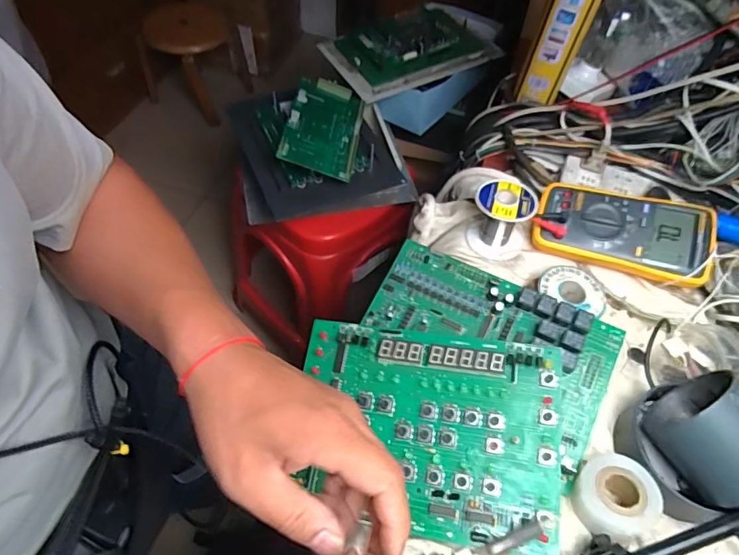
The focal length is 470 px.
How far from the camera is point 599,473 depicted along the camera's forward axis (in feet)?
1.253

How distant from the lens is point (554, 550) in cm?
34.0

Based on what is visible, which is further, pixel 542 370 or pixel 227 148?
pixel 227 148

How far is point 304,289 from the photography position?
0.912 metres

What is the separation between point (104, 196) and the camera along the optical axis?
354 millimetres

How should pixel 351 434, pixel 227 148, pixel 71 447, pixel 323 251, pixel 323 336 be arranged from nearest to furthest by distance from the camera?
pixel 351 434
pixel 71 447
pixel 323 336
pixel 323 251
pixel 227 148

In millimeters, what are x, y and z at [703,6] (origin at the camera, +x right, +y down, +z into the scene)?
(448, -363, 634)

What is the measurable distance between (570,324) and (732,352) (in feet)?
0.564

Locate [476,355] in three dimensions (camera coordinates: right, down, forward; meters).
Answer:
(0.090, 0.066, 0.400)

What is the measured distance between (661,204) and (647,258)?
6.4 centimetres

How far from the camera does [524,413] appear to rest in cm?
38.2

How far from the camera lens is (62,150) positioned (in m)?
0.302

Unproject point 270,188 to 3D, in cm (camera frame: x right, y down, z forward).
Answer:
(-16.4, -14.7, 78.3)

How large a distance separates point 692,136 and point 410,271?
42.7 cm

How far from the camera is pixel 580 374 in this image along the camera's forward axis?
0.431 m

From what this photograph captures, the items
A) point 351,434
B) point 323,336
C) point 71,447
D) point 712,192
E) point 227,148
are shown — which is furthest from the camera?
point 227,148

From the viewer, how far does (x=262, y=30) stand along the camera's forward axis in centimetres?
156.0

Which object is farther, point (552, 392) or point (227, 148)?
point (227, 148)

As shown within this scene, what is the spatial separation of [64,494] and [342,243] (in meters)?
0.568

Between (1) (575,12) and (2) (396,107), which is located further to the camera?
(2) (396,107)

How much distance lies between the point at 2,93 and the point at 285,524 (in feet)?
0.897

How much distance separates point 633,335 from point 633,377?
48 millimetres

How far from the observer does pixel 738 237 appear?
53.1 centimetres
